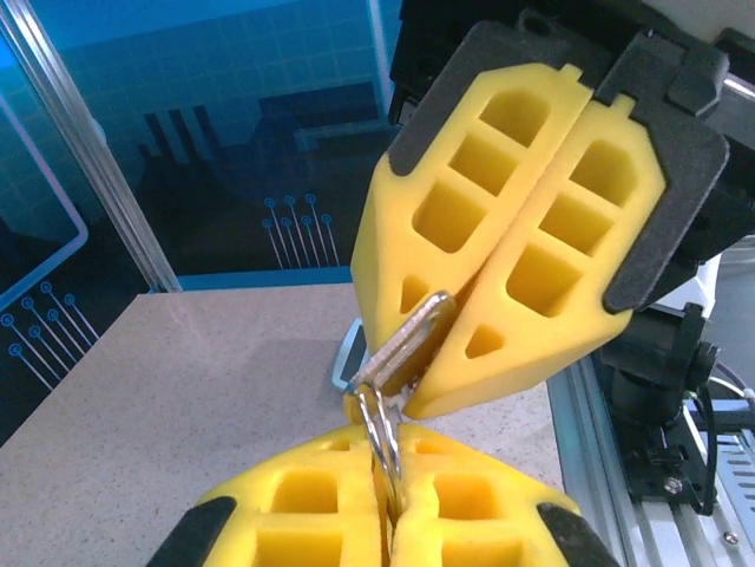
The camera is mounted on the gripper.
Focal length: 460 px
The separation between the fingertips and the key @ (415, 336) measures 32 mm.
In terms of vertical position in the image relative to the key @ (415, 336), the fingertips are further down.
